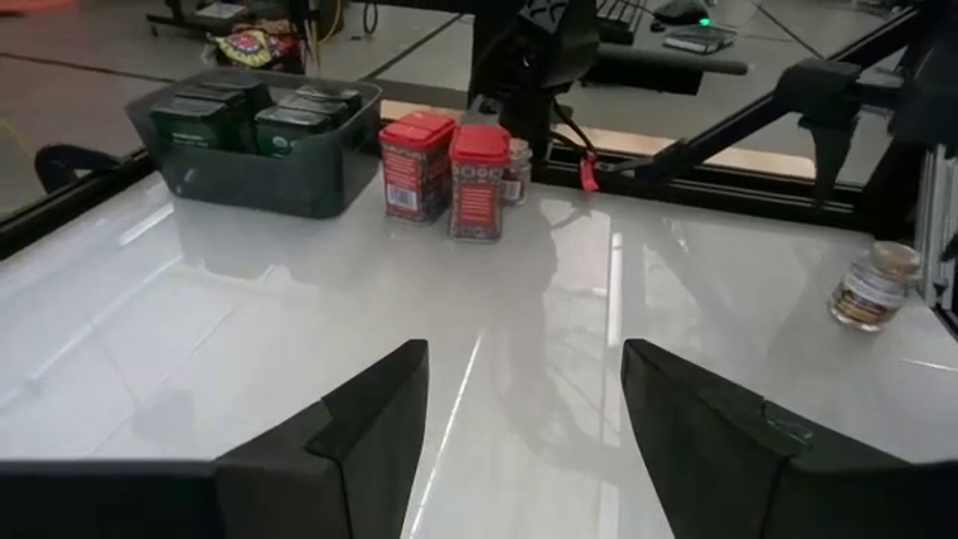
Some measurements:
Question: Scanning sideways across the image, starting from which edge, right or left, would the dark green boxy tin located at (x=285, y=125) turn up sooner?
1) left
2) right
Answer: 1

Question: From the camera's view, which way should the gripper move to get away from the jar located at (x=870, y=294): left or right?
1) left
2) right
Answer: 1

